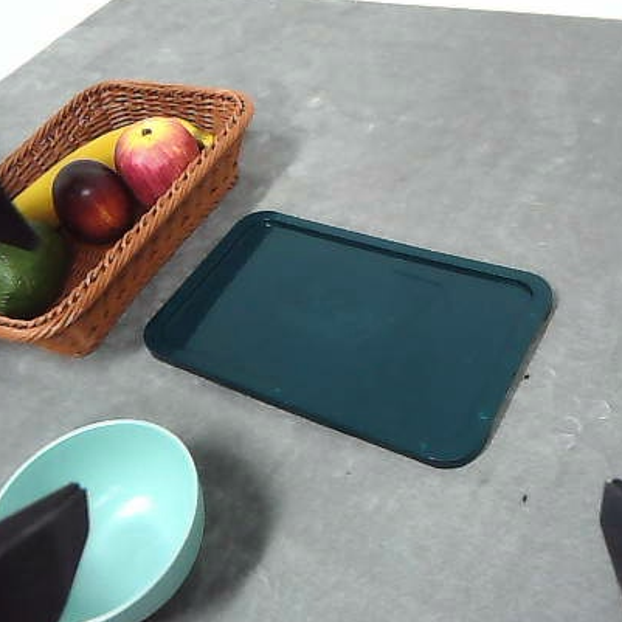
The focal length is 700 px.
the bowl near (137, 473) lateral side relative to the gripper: Left
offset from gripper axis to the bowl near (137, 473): 12.6 cm to the left; 16.0 cm down
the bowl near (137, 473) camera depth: 42.5 cm
